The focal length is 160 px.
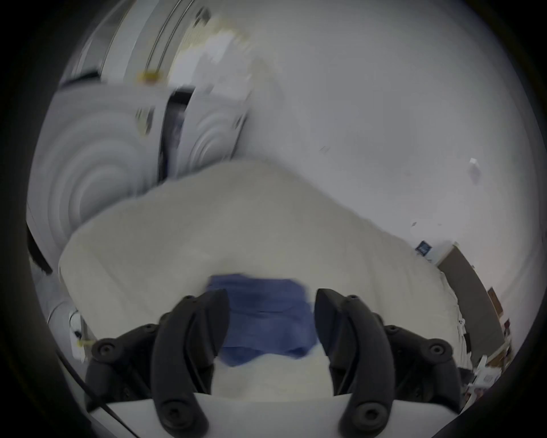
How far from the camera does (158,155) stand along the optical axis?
51.6 cm

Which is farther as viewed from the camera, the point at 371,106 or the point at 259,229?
the point at 371,106

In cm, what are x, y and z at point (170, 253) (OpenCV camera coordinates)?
(-25.3, 8.4, 34.0)

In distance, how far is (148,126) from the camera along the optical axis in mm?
392

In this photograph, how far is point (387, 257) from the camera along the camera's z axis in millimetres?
751

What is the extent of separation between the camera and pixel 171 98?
42.9 cm

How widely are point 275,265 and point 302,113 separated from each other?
103.1cm

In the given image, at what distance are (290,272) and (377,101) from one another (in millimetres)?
1210

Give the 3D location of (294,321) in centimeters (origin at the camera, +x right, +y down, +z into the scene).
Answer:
(4.1, 20.1, 27.6)

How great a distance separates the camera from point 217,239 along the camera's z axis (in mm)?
444

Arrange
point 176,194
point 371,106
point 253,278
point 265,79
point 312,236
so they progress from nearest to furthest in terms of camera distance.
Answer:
point 253,278 < point 176,194 < point 312,236 < point 371,106 < point 265,79

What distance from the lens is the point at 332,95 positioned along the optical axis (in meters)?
0.84

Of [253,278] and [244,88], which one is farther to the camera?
[244,88]

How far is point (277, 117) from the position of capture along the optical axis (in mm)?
1020

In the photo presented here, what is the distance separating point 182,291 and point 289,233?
407 millimetres

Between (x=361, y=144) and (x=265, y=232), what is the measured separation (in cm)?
94.1

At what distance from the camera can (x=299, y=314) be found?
0.29 meters

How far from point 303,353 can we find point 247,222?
42.7 cm

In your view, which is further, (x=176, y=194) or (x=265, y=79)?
(x=265, y=79)

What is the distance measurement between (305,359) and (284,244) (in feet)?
1.15

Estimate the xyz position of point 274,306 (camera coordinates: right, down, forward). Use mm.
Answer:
(1, 173, 290)

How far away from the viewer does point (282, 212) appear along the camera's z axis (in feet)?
2.30

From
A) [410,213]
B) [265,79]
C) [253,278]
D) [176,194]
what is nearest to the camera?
[253,278]
